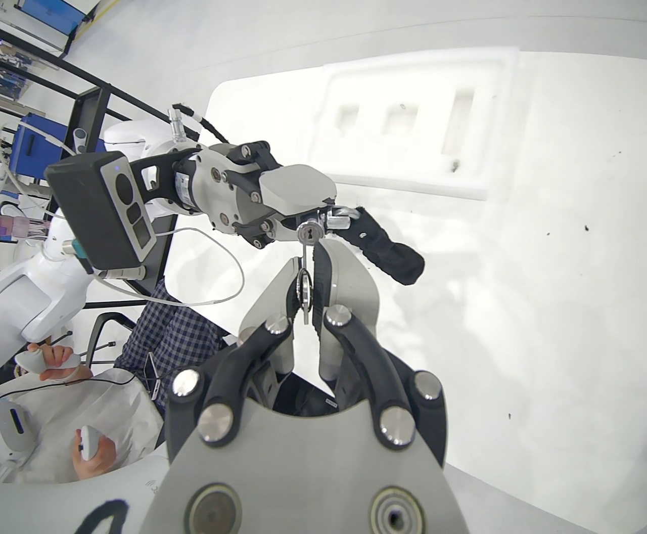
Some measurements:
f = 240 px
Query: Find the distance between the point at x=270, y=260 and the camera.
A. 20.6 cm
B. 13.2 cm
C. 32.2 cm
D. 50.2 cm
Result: D
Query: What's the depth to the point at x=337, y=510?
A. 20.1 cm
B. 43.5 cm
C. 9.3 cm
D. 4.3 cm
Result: D
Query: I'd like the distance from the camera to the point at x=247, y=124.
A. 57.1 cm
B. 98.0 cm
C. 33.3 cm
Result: A
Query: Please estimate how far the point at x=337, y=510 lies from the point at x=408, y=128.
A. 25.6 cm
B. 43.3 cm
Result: B
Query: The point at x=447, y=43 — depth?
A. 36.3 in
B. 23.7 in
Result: A
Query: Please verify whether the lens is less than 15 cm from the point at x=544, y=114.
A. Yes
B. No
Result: B
